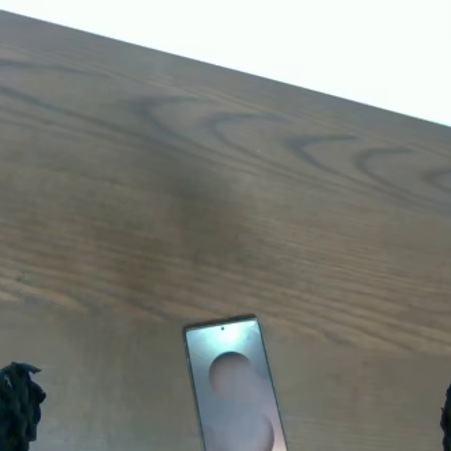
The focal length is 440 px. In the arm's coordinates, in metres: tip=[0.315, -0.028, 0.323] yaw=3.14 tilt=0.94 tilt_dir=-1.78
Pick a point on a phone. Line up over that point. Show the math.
Phone: pixel (230, 374)
Spot straight below the gripper: (133, 444)
Offset right in the picture ~ 0.084 m
Offset up in the picture ~ 0.064 m
Picture right, in the arm's axes = (cos(yaw), sin(yaw)) = (cos(3.14), sin(3.14)) = (-1.000, 0.002)
Picture up, in the arm's axes = (-sin(yaw), cos(yaw)) = (-0.002, -1.000)
Move = offset right * picture right + offset up * picture up = 0.084 * (-1.000, 0.002) + 0.064 * (-0.002, -1.000) = (-0.084, -0.064) m
New position = tip + move = (0.315, -0.028) + (-0.084, -0.064) = (0.231, -0.092) m
Length of the move = sqrt((-0.084)**2 + (-0.064)**2) = 0.106 m
Already lined up (within 0.02 m)? 0.106 >= 0.02, so no
